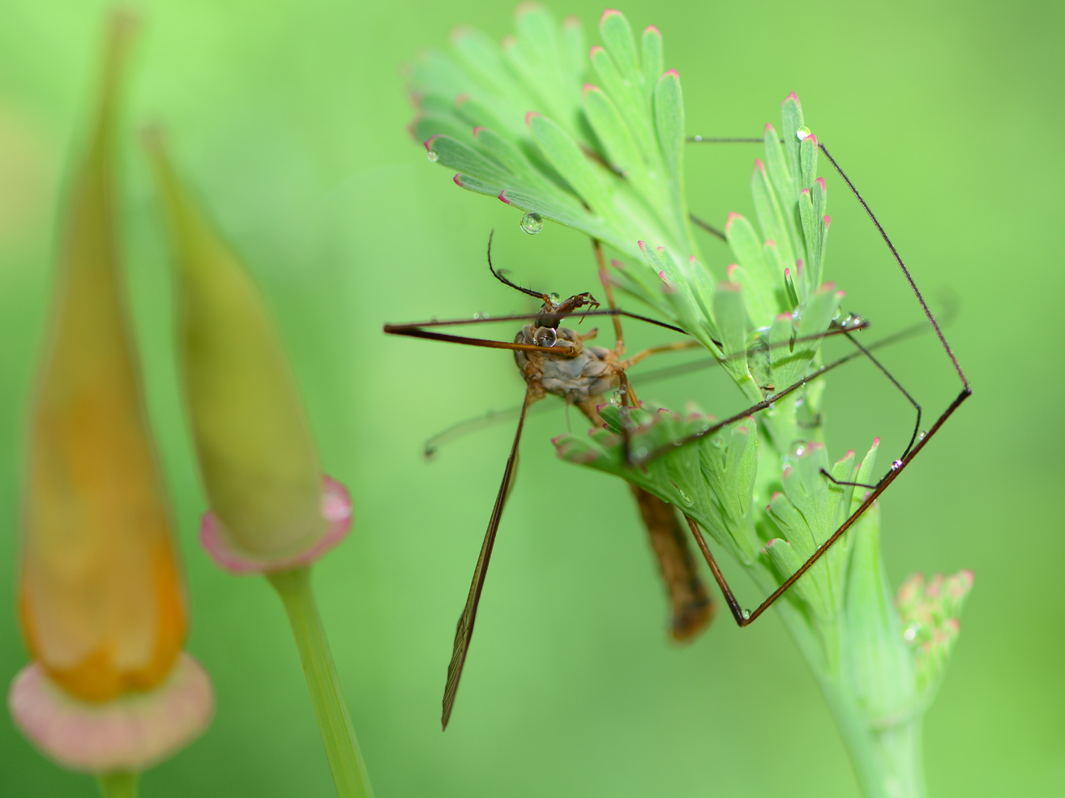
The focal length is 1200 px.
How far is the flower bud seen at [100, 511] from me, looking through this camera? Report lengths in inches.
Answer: Around 2.2 in
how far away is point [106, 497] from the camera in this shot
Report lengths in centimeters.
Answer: Around 5.7 cm
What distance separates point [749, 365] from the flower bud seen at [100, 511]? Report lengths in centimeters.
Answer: Around 4.4 cm
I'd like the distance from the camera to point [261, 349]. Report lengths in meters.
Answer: Around 0.057 m
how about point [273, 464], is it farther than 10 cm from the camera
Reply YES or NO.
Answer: NO
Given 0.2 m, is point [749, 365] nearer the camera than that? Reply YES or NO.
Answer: YES
